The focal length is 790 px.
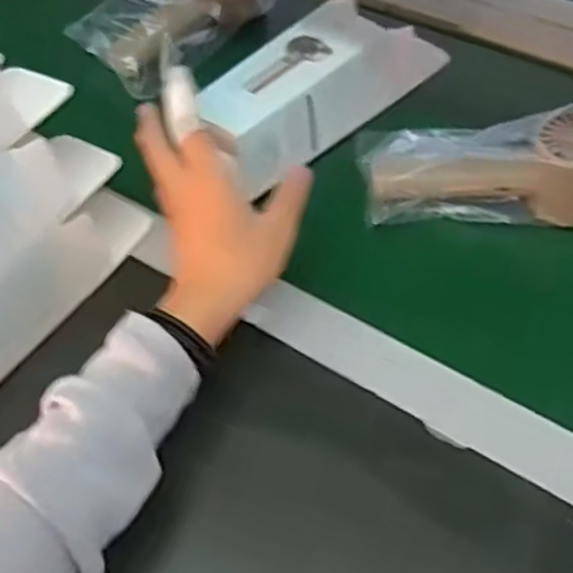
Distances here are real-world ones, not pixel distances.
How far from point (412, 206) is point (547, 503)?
0.21 metres

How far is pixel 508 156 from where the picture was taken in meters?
0.52

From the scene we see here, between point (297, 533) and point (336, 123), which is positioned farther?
point (336, 123)

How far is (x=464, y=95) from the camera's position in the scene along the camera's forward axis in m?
0.82

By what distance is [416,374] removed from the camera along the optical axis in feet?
1.54

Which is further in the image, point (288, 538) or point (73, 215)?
point (73, 215)

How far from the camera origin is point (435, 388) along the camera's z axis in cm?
46.6

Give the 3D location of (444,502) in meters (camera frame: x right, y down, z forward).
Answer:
(0.083, 0.114, 0.430)

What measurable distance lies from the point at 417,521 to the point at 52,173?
28.5cm

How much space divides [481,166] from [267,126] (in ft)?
0.47

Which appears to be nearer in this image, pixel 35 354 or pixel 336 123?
pixel 35 354

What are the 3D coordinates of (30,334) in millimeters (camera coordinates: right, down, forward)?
(-159, 29, 481)

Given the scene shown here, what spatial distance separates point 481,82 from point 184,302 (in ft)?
1.64

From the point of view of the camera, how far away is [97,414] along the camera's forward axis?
374mm

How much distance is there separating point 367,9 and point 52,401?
479 mm

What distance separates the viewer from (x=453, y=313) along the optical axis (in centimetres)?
61.6

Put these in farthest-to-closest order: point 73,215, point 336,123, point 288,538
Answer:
point 336,123 > point 73,215 > point 288,538

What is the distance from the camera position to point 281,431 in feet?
1.49

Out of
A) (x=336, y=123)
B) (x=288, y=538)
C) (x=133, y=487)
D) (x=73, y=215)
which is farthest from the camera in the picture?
(x=336, y=123)

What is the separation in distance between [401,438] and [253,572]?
0.356 feet

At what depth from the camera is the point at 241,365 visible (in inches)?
18.35

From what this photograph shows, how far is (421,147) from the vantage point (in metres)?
0.56

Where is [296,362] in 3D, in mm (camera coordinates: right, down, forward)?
(5, 45, 469)
